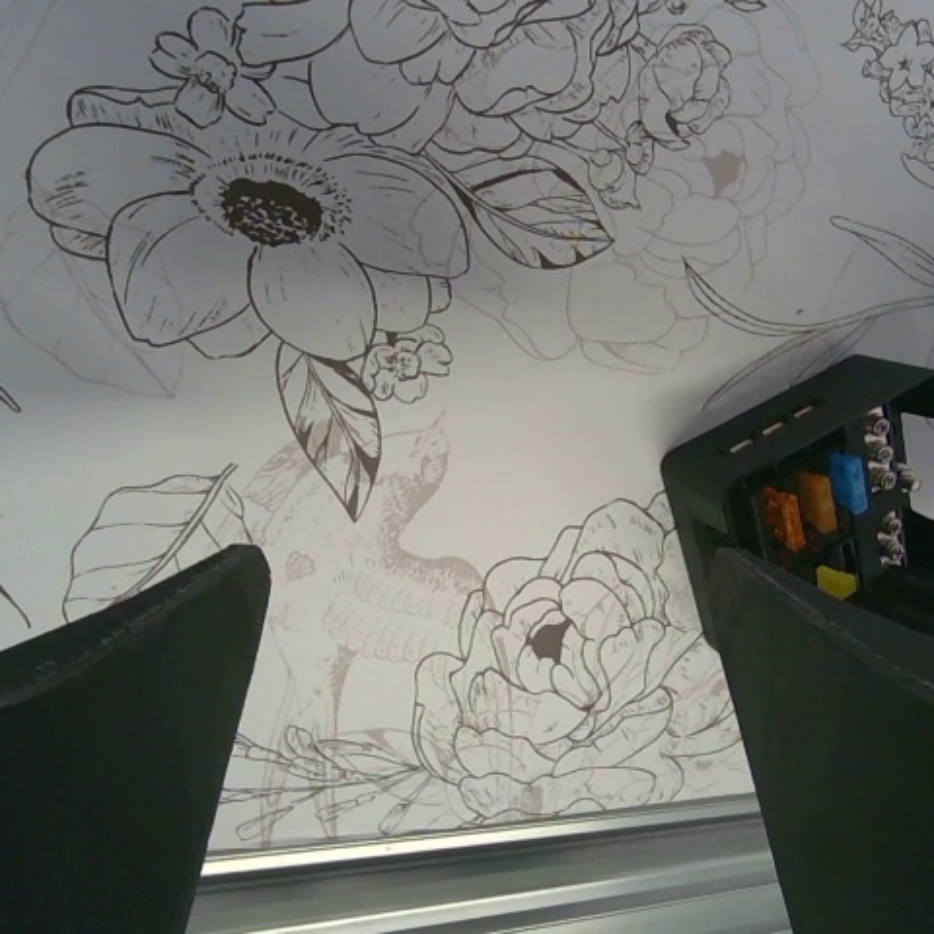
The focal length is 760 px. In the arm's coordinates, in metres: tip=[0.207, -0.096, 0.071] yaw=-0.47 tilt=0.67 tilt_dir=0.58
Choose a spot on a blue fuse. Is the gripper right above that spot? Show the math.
Blue fuse: at (847, 467)
Spot straight below the gripper: (380, 463)
Offset right in the image ≈ 0.137 m
Offset up in the image ≈ -0.007 m
Image right, in the arm's axes = (cos(yaw), sin(yaw)) = (cos(-0.47), sin(-0.47)) = (0.892, -0.453)
Image up, in the arm's axes = (-sin(yaw), cos(yaw)) = (0.453, 0.892)
Move = offset right · image right + offset up · image up = 0.137 · (0.892, -0.453) + (-0.007) · (0.453, 0.892) = (0.119, -0.068) m
Goal = tip + move = (0.207, -0.096) + (0.119, -0.068) = (0.326, -0.164) m
Length of the move = √(0.119² + (-0.068)²) = 0.137 m
Lined up (within 0.02 m)? 0.137 ≥ 0.02, so no
